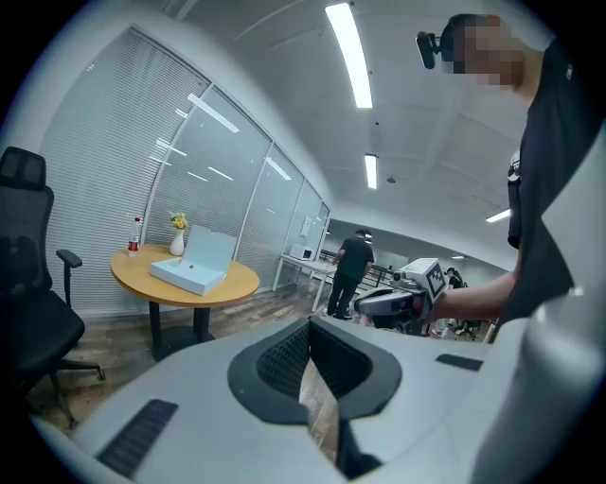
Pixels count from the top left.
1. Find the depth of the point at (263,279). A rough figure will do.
2.5 metres.
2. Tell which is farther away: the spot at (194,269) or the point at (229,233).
The point at (229,233).
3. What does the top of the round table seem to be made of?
The tabletop seems to be made of wood.
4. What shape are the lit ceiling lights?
Long, narrow rectangles
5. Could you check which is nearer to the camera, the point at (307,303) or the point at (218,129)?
The point at (218,129).
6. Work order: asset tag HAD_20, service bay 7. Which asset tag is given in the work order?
HAD_20
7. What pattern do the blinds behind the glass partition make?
Thin horizontal stripes
